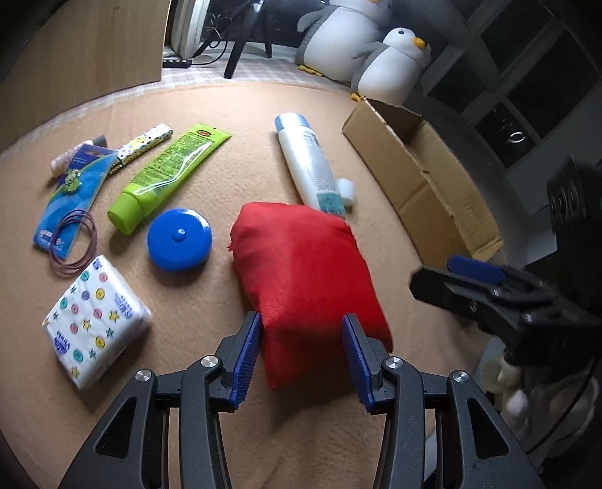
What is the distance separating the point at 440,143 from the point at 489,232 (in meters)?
0.175

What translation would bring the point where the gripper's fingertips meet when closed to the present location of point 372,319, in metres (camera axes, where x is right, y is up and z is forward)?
(0.046, -0.007, 0.012)

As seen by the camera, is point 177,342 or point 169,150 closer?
point 177,342

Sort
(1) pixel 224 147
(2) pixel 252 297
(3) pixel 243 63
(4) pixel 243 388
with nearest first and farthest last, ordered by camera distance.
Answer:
(4) pixel 243 388 < (2) pixel 252 297 < (1) pixel 224 147 < (3) pixel 243 63

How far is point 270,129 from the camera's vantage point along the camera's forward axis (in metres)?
0.253

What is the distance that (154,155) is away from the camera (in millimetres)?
182

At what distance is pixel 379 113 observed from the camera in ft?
0.962

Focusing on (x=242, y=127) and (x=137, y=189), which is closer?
(x=137, y=189)

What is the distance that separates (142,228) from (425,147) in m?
0.441

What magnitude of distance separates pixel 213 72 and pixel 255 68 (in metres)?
0.092

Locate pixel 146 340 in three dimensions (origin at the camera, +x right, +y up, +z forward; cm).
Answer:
(-10.6, -5.8, 12.4)

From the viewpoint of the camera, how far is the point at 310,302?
0.124 m

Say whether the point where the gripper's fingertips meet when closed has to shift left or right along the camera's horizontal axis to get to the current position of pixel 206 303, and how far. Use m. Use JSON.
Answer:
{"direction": "left", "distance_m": 0.068}

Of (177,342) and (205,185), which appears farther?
(205,185)

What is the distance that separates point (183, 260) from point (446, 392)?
165 mm

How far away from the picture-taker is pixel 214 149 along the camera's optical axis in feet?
0.688

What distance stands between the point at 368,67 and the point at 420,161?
0.217 metres

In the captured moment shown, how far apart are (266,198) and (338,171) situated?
0.105m

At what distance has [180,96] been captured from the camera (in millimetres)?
230

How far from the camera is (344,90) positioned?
0.404 m

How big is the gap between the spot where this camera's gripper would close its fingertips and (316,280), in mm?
22

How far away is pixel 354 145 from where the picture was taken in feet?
0.965

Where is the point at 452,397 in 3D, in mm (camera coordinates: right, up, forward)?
(51, -48, 55)

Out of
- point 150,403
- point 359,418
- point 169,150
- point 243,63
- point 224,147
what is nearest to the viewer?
point 150,403

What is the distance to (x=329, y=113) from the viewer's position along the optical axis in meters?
0.323

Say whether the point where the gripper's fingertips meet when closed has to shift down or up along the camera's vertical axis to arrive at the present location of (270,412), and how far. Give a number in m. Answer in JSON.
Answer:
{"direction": "down", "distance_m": 0.075}

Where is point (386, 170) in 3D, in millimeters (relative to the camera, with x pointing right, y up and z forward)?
(104, 106, 260)
